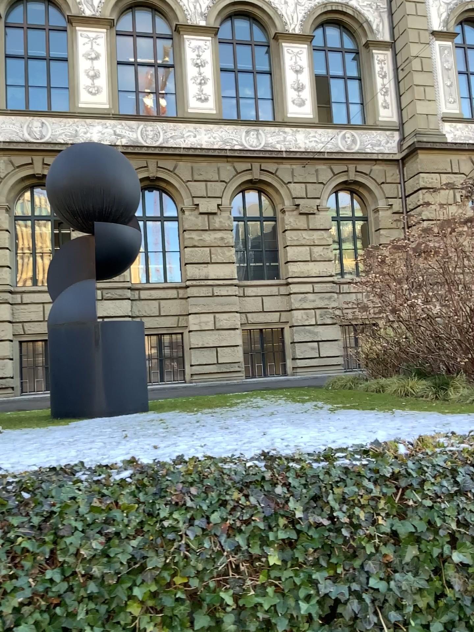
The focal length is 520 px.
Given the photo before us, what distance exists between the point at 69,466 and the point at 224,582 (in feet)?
2.99

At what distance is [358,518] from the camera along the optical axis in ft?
7.29

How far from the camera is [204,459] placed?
2.54 metres

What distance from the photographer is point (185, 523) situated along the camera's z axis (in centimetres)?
207

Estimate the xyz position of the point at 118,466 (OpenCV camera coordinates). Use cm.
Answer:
(-55, 73, 244)

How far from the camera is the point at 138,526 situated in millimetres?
2027

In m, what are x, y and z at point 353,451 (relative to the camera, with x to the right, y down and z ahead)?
(0.59, 0.72, 2.65)

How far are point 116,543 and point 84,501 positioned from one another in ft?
0.72

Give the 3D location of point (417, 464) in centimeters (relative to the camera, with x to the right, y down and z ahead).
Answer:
(86, 73, 248)

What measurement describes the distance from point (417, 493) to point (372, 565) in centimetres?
39

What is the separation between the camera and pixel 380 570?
2137mm

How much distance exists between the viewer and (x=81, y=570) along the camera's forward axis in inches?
75.8

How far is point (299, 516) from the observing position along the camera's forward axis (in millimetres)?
2137

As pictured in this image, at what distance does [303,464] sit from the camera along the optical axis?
7.90 feet

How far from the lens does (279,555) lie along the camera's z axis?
2.08m
